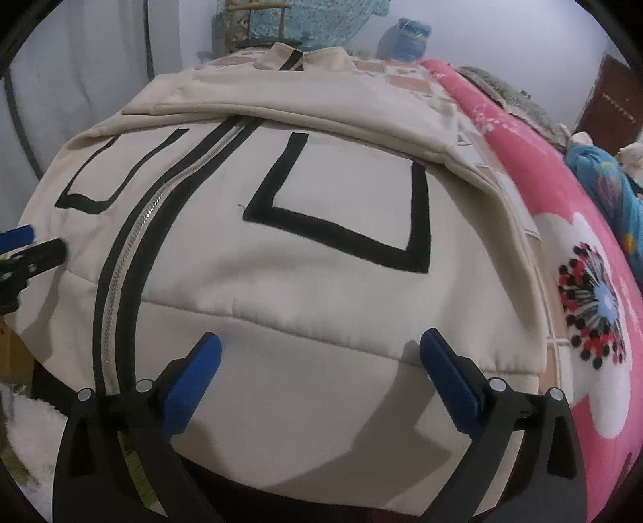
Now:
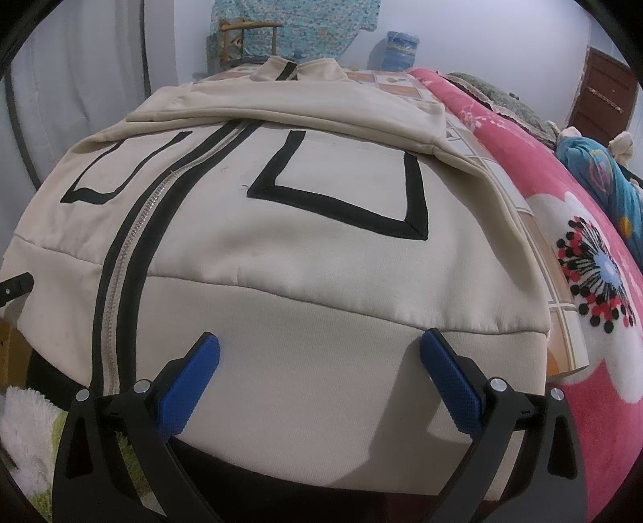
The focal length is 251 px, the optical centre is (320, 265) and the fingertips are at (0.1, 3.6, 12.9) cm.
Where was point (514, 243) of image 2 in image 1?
[521, 275]
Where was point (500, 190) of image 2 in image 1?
[510, 210]
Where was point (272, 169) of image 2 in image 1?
[271, 183]
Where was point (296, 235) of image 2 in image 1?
[293, 266]
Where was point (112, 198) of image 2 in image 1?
[105, 209]
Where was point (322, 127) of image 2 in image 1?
[326, 128]
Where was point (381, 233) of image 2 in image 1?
[380, 265]
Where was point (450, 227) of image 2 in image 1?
[455, 254]
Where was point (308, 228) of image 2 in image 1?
[306, 258]
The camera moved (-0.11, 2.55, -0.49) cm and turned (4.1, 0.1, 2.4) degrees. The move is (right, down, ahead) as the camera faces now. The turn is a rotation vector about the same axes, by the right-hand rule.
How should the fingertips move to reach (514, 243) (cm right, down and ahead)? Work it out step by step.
In image 1: (521, 275)
Lens distortion: too large to triangulate
Depth ~ 13.7 cm
Right of the camera ~ 13.7 cm
Down from the camera ~ -1.6 cm
Offset = (right, down, depth) - fingertips = (13.7, -1.6, 13.7) - (0.1, 3.6, 12.9) = (13.6, -5.2, 0.8) cm
Between the fingers? no
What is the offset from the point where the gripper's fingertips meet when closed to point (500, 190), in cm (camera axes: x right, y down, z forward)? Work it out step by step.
In image 1: (510, 210)
Lens distortion: too large to triangulate
Depth ~ 16.4 cm
Right of the camera ~ 15.2 cm
Down from the camera ~ -6.3 cm
Offset = (right, down, depth) - fingertips = (15.2, -6.3, 16.4) - (0.1, 3.6, 12.9) = (15.1, -9.9, 3.5) cm
Between the fingers? no
